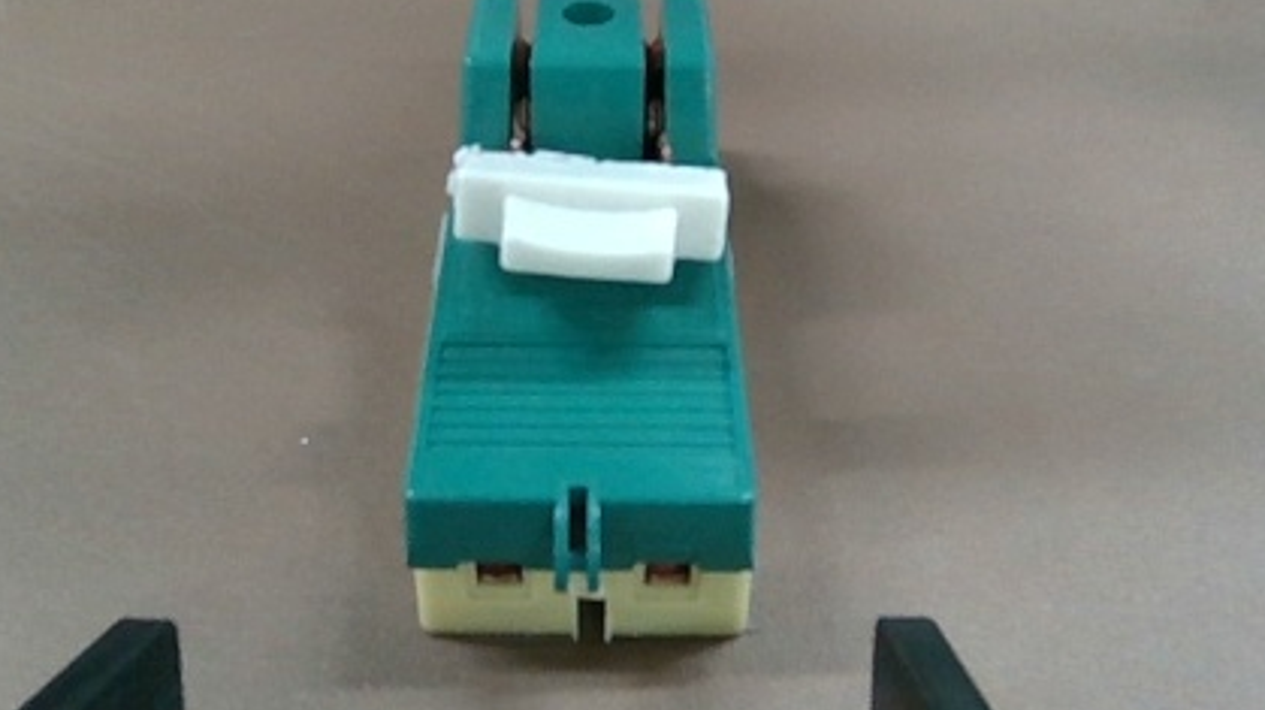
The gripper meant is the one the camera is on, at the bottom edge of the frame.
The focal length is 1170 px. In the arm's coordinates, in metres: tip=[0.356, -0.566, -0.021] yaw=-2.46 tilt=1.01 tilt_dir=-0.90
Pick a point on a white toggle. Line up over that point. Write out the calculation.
White toggle: at (590, 213)
Going straight down, the gripper lands at: (524, 682)
Error right in the picture: about 0.010 m
Error up in the picture: about 0.044 m
Picture right, in the arm's axes = (cos(yaw), sin(yaw)) = (cos(-2.46), sin(-2.46)) = (-0.777, -0.630)
Picture up, in the arm's axes = (-sin(yaw), cos(yaw)) = (0.630, -0.777)
Move = error right * picture right + error up * picture up = 0.010 * (-0.777, -0.630) + 0.044 * (0.630, -0.777) = (0.020, -0.040) m
New position = tip + move = (0.356, -0.566) + (0.020, -0.040) = (0.376, -0.606) m
Distance to move = sqrt(0.020^2 + (-0.040)^2) = 0.045 m
Lined up to begin with (within 0.02 m)? 0.045 >= 0.02, so no
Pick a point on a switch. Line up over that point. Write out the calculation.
Switch: at (587, 379)
Going straight down, the gripper lands at: (524, 682)
Error right in the picture: about 0.010 m
Error up in the picture: about 0.020 m
Picture right, in the arm's axes = (cos(yaw), sin(yaw)) = (cos(-2.46), sin(-2.46)) = (-0.777, -0.630)
Picture up, in the arm's axes = (-sin(yaw), cos(yaw)) = (0.630, -0.777)
Move = error right * picture right + error up * picture up = 0.010 * (-0.777, -0.630) + 0.020 * (0.630, -0.777) = (0.005, -0.022) m
New position = tip + move = (0.356, -0.566) + (0.005, -0.022) = (0.361, -0.588) m
Distance to move = sqrt(0.005^2 + (-0.022)^2) = 0.023 m
Lined up to begin with (within 0.02 m)? 0.023 >= 0.02, so no
